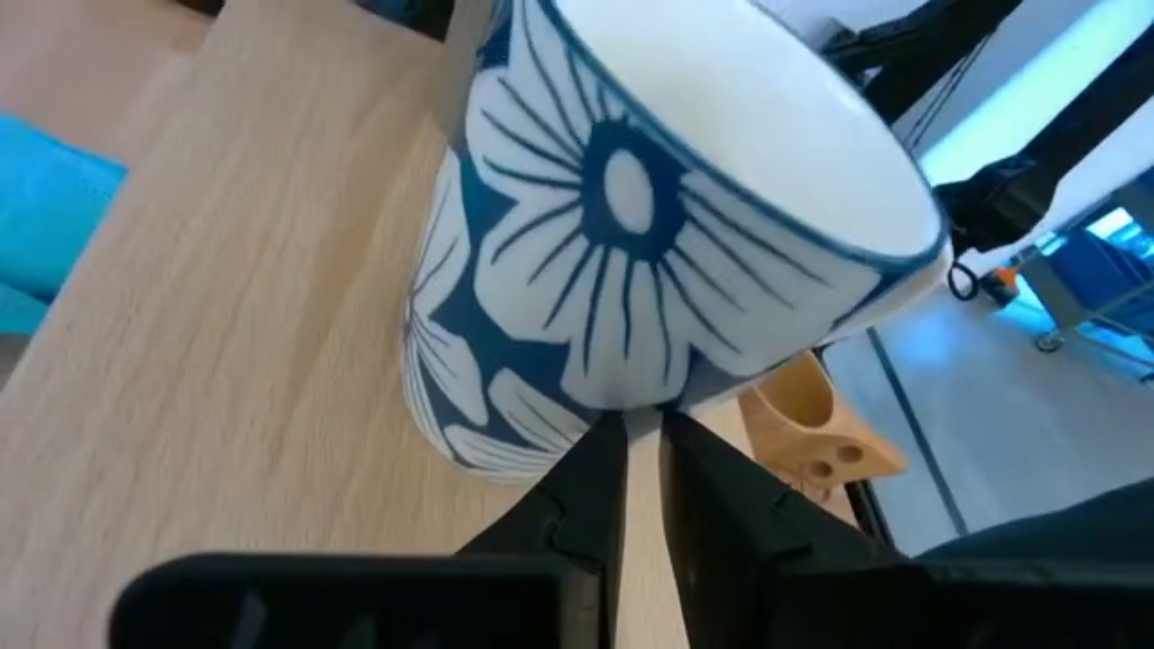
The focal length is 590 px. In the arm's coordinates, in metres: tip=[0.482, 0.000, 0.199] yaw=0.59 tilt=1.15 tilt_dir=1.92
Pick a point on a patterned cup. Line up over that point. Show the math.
Patterned cup: at (630, 235)
Spot straight below the gripper: (636, 433)
Error right in the image ~ -0.023 m
Error up in the image ~ 0.006 m
Image right, in the arm's axes = (cos(yaw), sin(yaw)) = (cos(0.59), sin(0.59)) = (0.831, 0.556)
Image up, in the arm's axes = (-sin(yaw), cos(yaw)) = (-0.556, 0.831)
Move = error right * image right + error up * image up = -0.023 * (0.831, 0.556) + 0.006 * (-0.556, 0.831) = (-0.022, -0.008) m
New position = tip + move = (0.482, 0.000) + (-0.022, -0.008) = (0.460, -0.008) m
Distance to move = sqrt((-0.022)**2 + (-0.008)**2) = 0.023 m
Lined up to begin with (within 0.02 m)? 0.023 >= 0.02, so no
